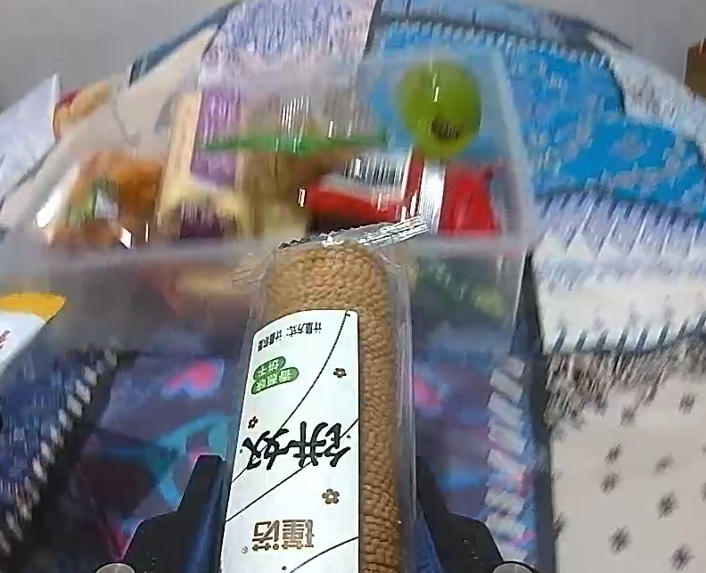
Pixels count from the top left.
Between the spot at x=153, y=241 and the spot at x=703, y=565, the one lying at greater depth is the spot at x=153, y=241.
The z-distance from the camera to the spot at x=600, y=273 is twenty-five centimetres.
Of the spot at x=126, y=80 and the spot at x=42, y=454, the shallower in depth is the spot at x=42, y=454.
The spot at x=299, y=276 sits thirteen centimetres from the camera.
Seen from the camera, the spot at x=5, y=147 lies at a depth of seventy-nine centimetres.
